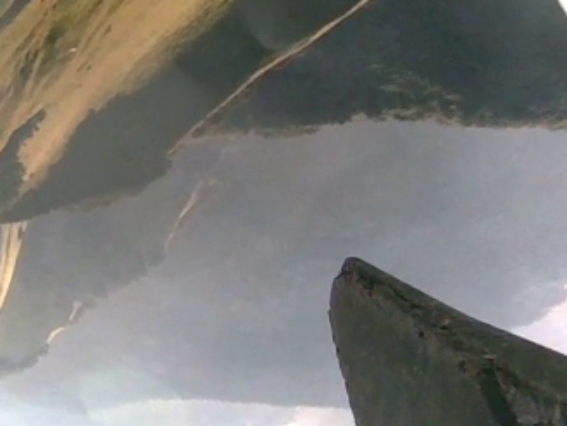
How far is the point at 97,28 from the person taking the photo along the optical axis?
0.477 feet

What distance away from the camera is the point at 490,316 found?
0.190 meters

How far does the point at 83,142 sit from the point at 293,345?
7.9 centimetres

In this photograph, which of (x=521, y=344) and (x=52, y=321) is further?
(x=52, y=321)

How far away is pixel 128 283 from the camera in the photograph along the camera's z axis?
193mm

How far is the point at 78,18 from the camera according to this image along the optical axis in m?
0.144

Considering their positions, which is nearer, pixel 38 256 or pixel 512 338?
pixel 512 338

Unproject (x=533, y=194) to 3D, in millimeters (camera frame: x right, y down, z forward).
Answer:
(50, -4, 166)

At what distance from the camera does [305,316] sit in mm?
196

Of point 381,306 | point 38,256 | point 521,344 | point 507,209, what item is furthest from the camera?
point 38,256

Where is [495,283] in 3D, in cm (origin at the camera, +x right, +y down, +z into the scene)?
(4.6, 1.6, 18.3)

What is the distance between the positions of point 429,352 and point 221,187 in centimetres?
7.3

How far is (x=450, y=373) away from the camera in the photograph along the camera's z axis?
0.104 meters

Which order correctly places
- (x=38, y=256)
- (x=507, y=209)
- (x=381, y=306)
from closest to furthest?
(x=381, y=306) < (x=507, y=209) < (x=38, y=256)

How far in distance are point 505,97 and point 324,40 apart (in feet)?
0.117

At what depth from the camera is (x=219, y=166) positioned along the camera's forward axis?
0.166 meters

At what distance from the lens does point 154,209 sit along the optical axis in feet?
0.577

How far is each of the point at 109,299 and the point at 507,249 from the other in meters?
0.098

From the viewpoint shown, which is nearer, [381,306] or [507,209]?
[381,306]

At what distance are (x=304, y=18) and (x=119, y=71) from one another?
39 mm

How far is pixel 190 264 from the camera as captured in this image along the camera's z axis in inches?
7.36

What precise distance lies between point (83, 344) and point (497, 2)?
14.0cm

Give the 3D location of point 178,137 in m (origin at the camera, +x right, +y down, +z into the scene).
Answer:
(-0.023, -0.017, 0.162)
